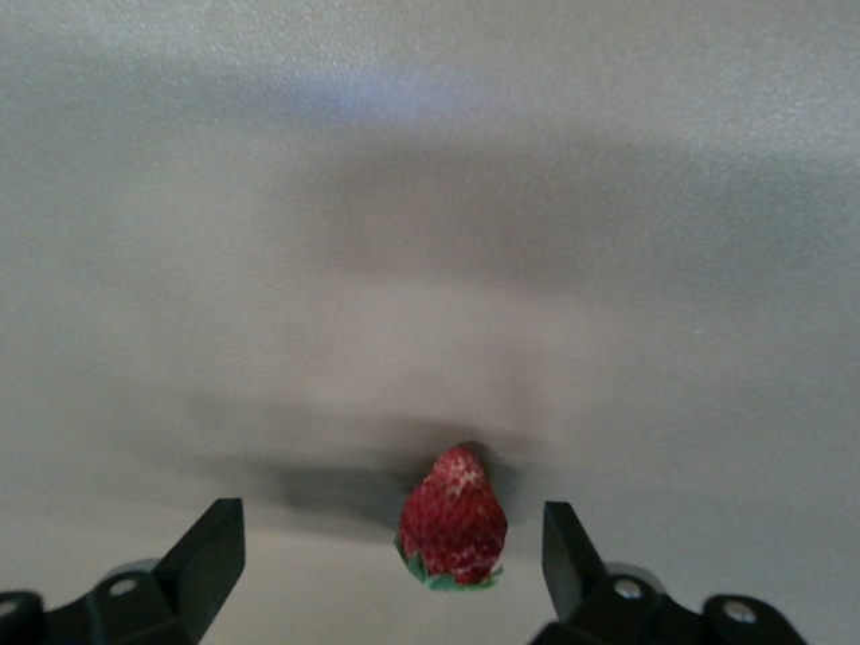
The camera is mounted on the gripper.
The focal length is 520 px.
What side-to-side motion aligns the claw with the strawberry? Don't use digits.
right fifteen millimetres

